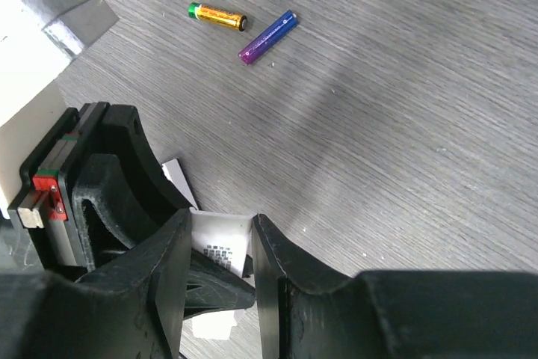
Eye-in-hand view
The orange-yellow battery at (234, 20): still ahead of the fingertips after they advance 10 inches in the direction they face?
No

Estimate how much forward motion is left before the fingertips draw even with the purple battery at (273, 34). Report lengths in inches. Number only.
4.8

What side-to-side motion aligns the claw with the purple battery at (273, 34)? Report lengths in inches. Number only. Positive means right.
1.3

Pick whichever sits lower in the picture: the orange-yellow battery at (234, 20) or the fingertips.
The fingertips

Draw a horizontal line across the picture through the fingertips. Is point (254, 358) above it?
No

